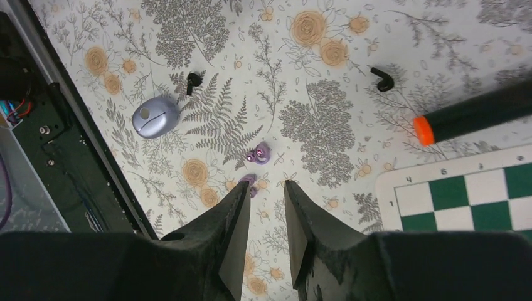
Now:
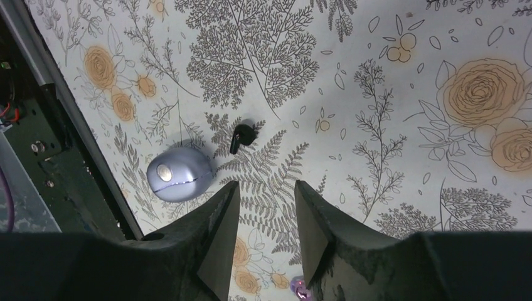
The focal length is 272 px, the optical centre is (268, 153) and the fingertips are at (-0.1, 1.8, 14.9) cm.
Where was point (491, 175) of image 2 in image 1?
[326, 70]
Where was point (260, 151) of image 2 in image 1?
[205, 90]
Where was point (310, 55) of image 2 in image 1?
[224, 26]
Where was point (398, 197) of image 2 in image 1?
[287, 97]
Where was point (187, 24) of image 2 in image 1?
[154, 22]
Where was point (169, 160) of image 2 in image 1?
[147, 104]
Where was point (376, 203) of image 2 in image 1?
[276, 105]
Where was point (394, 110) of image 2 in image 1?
[271, 46]
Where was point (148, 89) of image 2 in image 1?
[130, 68]
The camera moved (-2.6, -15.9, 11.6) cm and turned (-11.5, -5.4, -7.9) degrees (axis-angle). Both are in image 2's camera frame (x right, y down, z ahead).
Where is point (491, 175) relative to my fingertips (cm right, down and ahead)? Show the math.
In image 1: (326, 70)
Lens distortion: small
Corrected for the turn = (326, 70) rotated by (11.5, 5.4, 7.9) degrees = (376, 14)
Disparity in y = 14 - 175 = -161 px
Pixels from centre = 14 - 153 = -139 px
Depth = (focal length × move down - pixels from centre × move ahead) / disparity = (272 × (-15.9) - (-139) × 11.6) / (-161) = (-4324.8 - (-1612.4)) / (-161) = -2712.4 / (-161) = 16.8 cm
Right of the camera ≈ 14.0 cm
Down from the camera ≈ 1.4 cm
From the fingertips = (right, down, depth) - fingertips = (14.0, 1.4, 16.8) - (-0.1, 1.8, 14.9) = (14.1, -0.4, 1.9) cm
Between the fingers? no
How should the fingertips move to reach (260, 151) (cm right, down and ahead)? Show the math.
In image 1: (205, 90)
Lens distortion: small
Corrected for the turn = (205, 90) rotated by (11.5, 5.4, 7.9) degrees = (242, 24)
Disparity in y = 24 - 151 = -127 px
Pixels from centre = 24 - 153 = -129 px
Depth = (focal length × move down - pixels from centre × move ahead) / disparity = (272 × (-15.9) - (-129) × 11.6) / (-127) = (-4324.8 - (-1496.4)) / (-127) = -2828.4 / (-127) = 22.3 cm
Right of the camera = (x - centre x) × depth / focal length = (260 - 268) × 22.3 / 272 = -0.7 cm
Down from the camera = (y - centre y) × depth / focal length = (151 - 153) × 22.3 / 272 = -0.2 cm
From the fingertips = (right, down, depth) - fingertips = (-0.7, -0.2, 22.3) - (-0.1, 1.8, 14.9) = (-0.6, -2.0, 7.4) cm
Between the fingers? no
